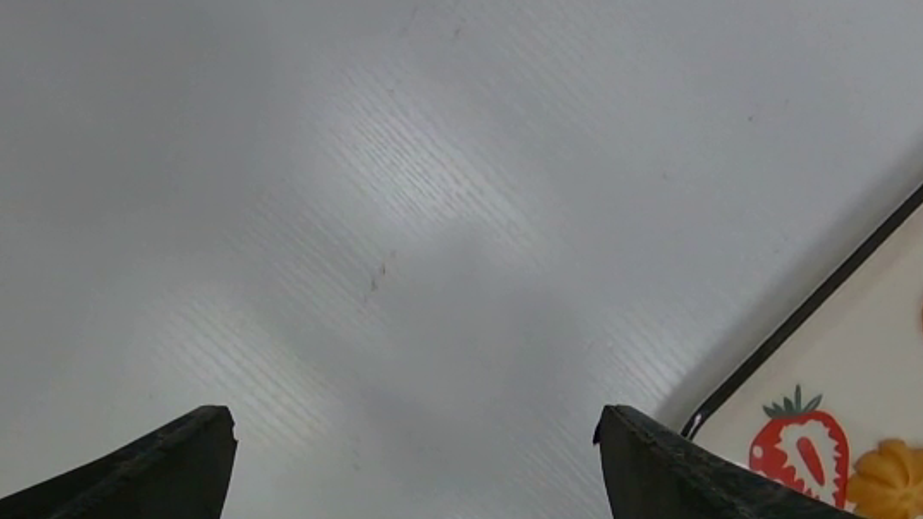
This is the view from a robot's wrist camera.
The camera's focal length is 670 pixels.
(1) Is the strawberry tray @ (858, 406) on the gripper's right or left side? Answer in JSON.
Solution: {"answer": "right"}
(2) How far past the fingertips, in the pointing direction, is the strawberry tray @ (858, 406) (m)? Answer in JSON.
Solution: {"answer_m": 0.089}
